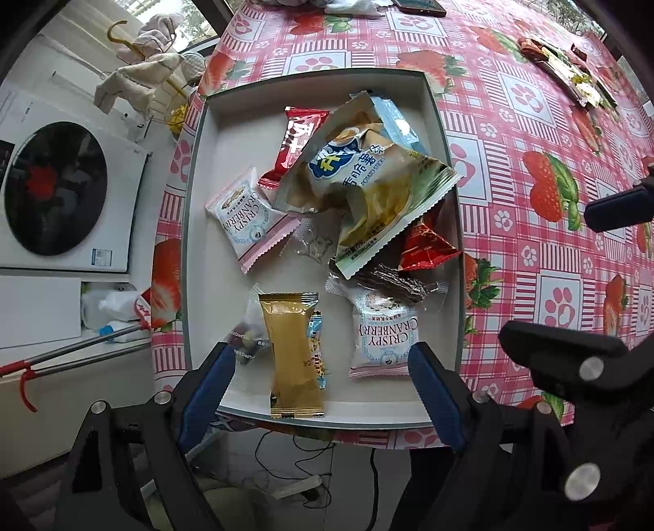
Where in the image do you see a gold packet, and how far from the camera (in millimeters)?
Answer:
(292, 351), 175 millimeters
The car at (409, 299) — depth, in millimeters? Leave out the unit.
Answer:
not found
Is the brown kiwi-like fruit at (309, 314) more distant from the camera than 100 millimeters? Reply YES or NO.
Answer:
not in view
